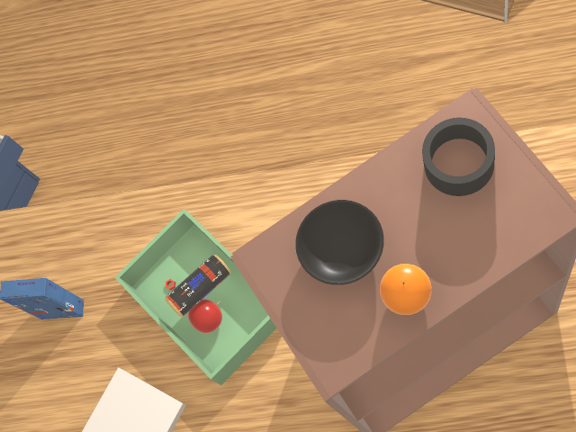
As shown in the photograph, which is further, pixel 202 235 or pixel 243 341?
pixel 202 235

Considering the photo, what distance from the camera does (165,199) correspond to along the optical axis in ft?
6.406

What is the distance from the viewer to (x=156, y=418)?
5.809 feet

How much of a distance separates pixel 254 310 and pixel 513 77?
1.385 m

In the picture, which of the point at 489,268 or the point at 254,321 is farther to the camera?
the point at 254,321

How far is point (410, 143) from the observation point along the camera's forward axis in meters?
1.278

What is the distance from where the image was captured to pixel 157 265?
190.2cm

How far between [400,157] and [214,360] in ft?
2.366

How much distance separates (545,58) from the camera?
9.159 ft

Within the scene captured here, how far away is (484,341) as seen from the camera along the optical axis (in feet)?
5.597

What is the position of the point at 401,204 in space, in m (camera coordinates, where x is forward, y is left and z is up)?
(1.250, -0.159, 0.016)

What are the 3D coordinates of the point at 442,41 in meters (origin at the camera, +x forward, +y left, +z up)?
(2.883, -0.496, 0.559)

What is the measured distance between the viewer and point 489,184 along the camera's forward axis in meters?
1.234

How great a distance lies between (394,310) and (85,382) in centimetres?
90.9

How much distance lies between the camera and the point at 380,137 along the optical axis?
281.8 centimetres

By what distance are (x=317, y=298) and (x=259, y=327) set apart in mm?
525

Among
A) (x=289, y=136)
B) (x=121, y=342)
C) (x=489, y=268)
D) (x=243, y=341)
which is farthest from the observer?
(x=289, y=136)

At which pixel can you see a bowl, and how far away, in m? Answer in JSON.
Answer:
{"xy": [339, 242], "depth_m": 1.246}
